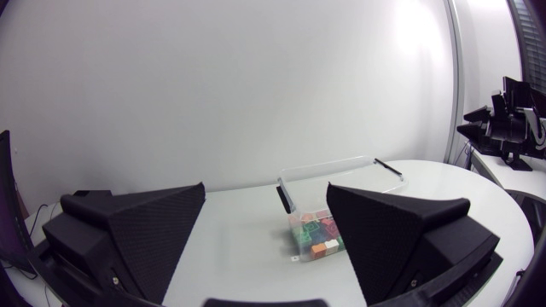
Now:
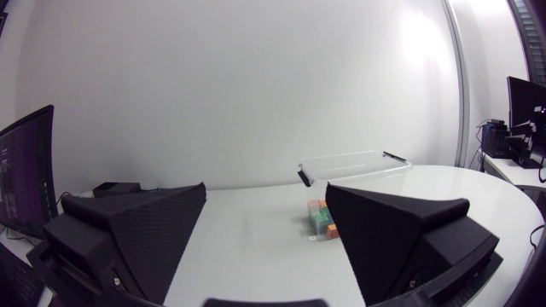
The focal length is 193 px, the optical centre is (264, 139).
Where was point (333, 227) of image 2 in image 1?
[317, 246]
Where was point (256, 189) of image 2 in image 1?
[233, 193]
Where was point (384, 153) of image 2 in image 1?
[375, 161]
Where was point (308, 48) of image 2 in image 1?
[289, 33]
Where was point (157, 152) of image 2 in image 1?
[125, 156]
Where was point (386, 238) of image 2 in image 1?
on the gripper
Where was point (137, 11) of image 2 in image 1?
[99, 0]
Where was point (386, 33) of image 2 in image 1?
[377, 19]
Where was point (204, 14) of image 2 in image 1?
out of view
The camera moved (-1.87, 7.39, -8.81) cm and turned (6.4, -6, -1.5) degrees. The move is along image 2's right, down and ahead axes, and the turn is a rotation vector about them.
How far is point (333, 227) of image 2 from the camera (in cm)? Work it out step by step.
Match in image 1: (317, 246)
Lens distortion: too large to triangulate
Depth ≈ 41.8 cm
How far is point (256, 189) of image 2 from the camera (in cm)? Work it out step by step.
Match in image 1: (233, 193)
Lens distortion: small
With the camera's turn undone = (233, 193) rotated by (-6.4, 6, 1.5) degrees = (251, 216)
Parallax in y = 216 − 189 = 27 px
Pixels from centre = 216 − 139 = 77 px
Depth = (focal length × move down − pixels from centre × move ahead) / parallax = (193 × 7.39 − 77 × (-8.81)) / 27 = (1426.27 − (-678.37)) / 27 = 2104.64 / 27 = 77.9 cm
